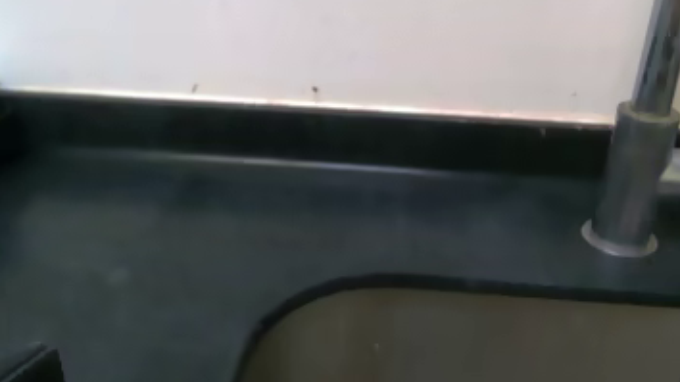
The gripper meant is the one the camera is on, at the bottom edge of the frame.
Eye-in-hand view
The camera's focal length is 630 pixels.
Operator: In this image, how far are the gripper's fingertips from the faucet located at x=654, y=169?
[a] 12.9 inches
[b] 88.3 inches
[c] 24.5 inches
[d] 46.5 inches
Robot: a
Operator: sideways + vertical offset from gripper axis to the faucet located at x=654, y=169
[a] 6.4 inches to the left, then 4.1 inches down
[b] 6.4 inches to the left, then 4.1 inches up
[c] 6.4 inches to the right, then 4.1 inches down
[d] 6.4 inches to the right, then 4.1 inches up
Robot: c
